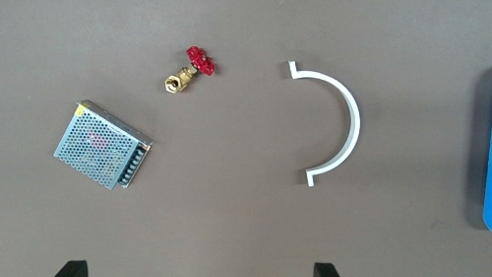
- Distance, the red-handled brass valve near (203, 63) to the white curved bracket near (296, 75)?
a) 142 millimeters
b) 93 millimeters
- a
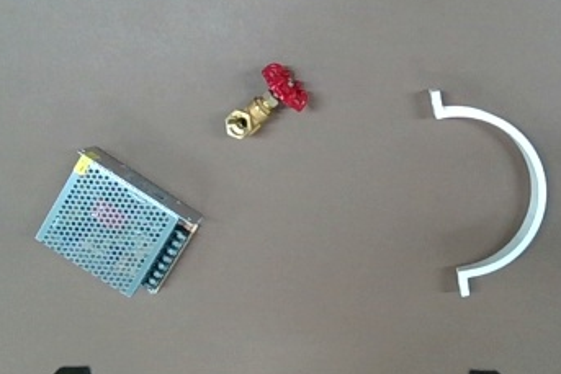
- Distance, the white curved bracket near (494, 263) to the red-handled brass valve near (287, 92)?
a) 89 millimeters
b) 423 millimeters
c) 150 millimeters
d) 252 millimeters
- d
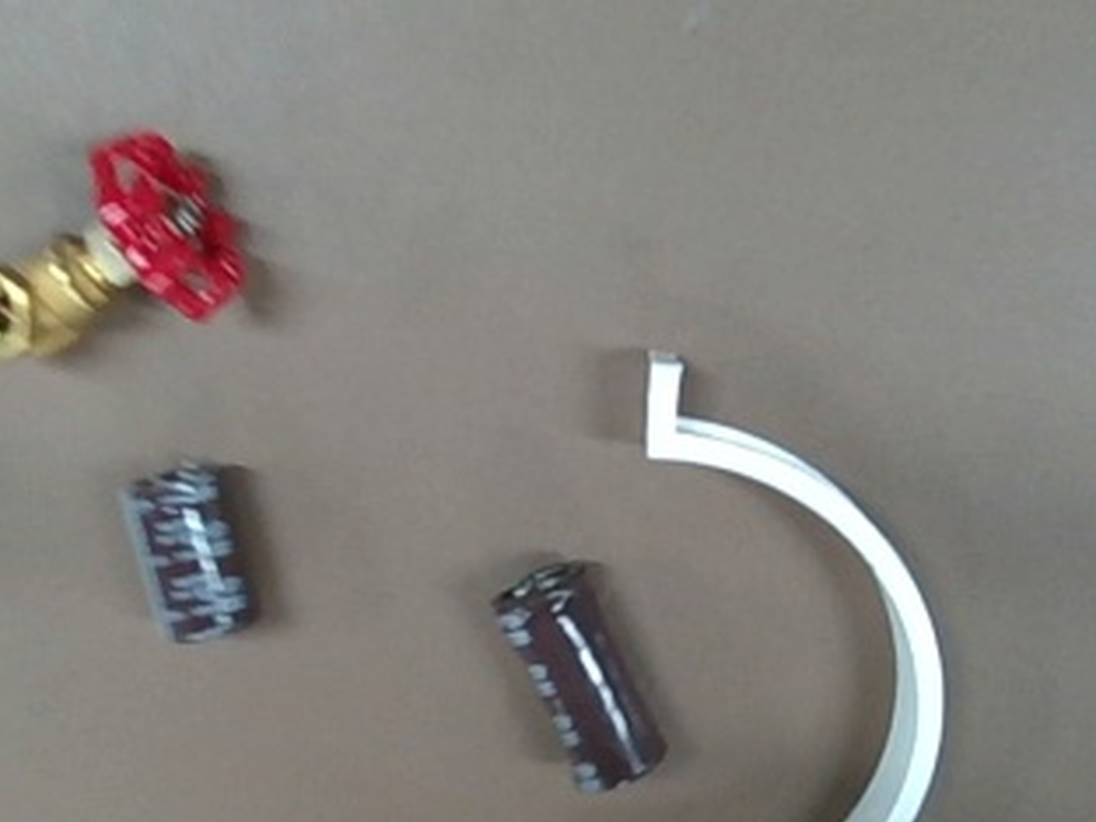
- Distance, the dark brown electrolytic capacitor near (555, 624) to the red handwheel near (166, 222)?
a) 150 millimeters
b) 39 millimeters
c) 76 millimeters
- a
